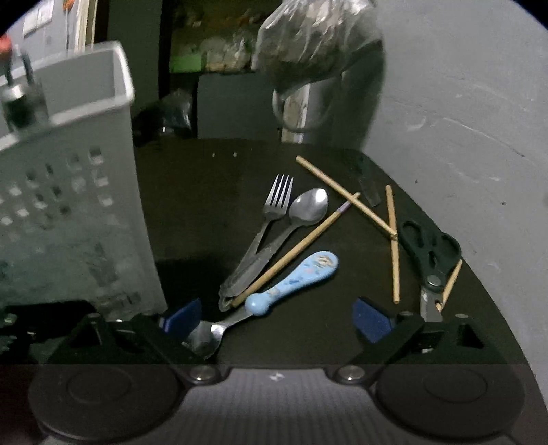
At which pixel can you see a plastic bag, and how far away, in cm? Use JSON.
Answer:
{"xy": [318, 45], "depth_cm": 34.8}

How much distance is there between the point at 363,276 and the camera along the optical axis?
0.22 m

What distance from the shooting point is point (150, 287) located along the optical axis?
5.14 inches

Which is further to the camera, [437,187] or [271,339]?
[437,187]

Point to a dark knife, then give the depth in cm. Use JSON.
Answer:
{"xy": [368, 185], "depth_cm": 37.1}

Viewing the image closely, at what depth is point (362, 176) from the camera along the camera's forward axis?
393 millimetres

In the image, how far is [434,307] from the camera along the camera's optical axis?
0.580 feet

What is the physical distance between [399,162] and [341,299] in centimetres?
31.2

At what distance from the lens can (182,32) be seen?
4.386 ft

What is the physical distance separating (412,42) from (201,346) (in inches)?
19.98

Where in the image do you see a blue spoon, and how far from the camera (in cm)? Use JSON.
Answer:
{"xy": [205, 337], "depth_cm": 15.2}

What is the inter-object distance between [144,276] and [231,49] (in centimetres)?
201.6

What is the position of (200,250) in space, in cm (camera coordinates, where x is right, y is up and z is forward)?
(-7.0, -1.0, 22.3)

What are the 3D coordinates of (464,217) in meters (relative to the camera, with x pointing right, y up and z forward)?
(0.228, 0.026, 0.250)

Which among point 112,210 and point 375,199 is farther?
point 375,199

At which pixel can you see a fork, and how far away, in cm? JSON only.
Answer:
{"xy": [270, 212], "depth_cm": 27.9}

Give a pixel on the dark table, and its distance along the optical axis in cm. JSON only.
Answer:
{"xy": [205, 205], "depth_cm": 28.4}

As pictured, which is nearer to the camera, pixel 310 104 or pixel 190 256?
pixel 190 256

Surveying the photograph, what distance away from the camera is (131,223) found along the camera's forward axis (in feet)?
0.34

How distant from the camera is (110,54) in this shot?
3.86 inches

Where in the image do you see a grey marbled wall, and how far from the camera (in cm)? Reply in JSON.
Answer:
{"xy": [462, 136], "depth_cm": 23.9}

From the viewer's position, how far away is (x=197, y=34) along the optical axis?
137.7 centimetres

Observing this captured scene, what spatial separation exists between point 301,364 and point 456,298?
0.550 feet
